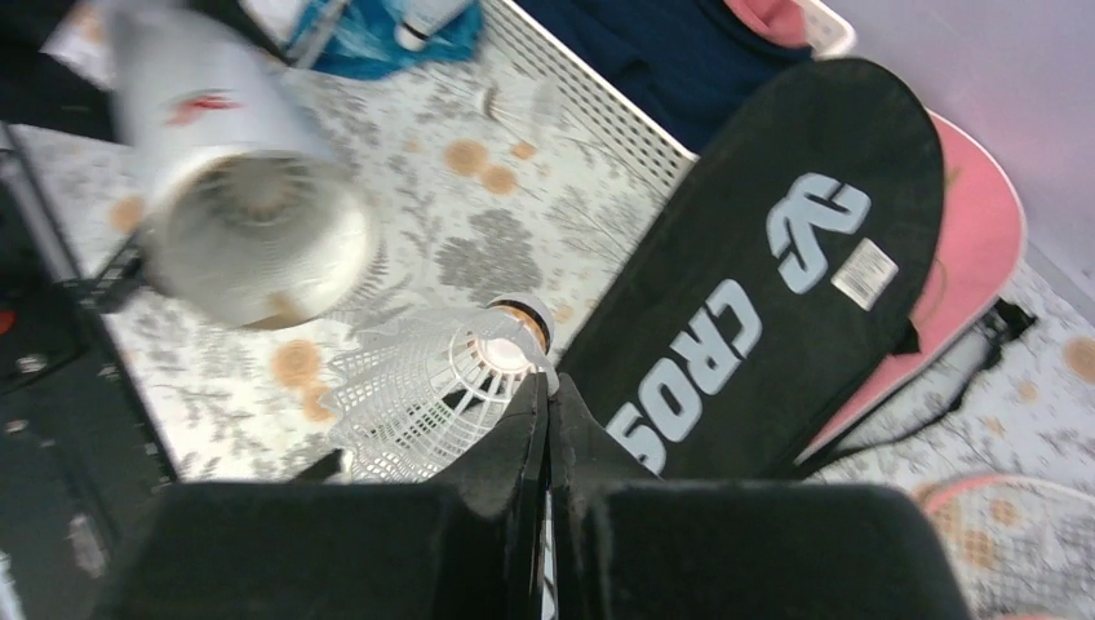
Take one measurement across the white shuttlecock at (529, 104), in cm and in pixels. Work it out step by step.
True size ≈ 7.9 cm
Opposite edges: (496, 82), (559, 125)
Size in pixels = √((559 − 496)² + (125 − 82)²) = 76 px
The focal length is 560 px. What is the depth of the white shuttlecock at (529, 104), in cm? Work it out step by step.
Depth = focal length × true size / size in pixels = 560 × 7.9 / 76 = 58.2 cm
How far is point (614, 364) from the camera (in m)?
0.42
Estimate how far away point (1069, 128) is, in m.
0.45
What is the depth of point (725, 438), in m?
0.42
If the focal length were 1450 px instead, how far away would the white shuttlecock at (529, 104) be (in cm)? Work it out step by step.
Depth = focal length × true size / size in pixels = 1450 × 7.9 / 76 = 150.7 cm
